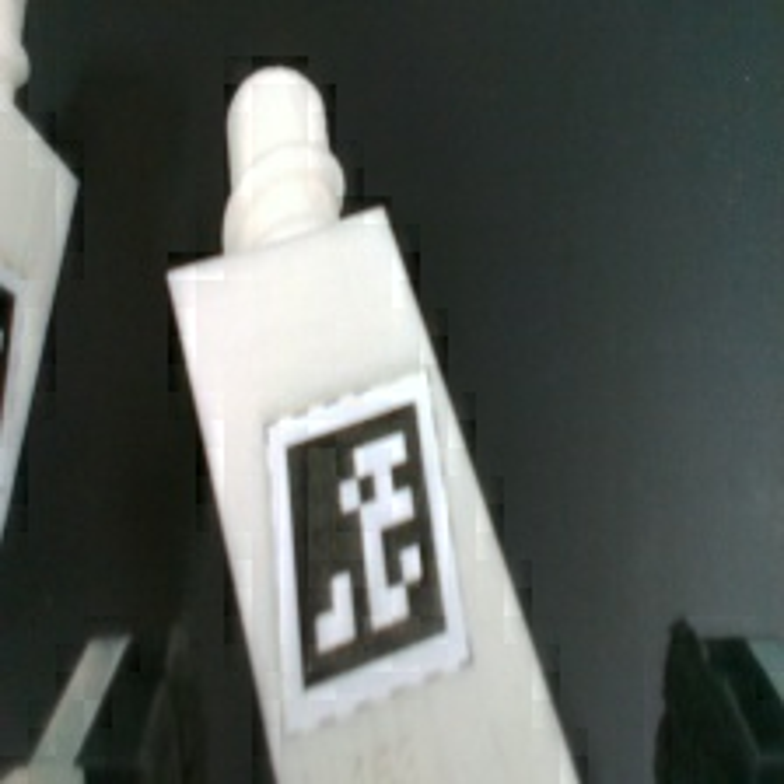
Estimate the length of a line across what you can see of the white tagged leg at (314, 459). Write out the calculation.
Physical size ~ 3.5 cm
Edges: (218, 491), (451, 416)
Size in pixels = sqrt((451 - 218)**2 + (491 - 416)**2) = 245 px
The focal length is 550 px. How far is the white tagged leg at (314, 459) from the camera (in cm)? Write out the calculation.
Distance from the camera = focal length * physical size / size in pixels = 550 * 3.5 / 245 = 7.9 cm
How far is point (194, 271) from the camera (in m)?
0.089
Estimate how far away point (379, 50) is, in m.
0.148
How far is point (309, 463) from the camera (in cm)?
8.0
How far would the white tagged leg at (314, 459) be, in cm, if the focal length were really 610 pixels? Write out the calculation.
Distance from the camera = focal length * physical size / size in pixels = 610 * 3.5 / 245 = 8.7 cm
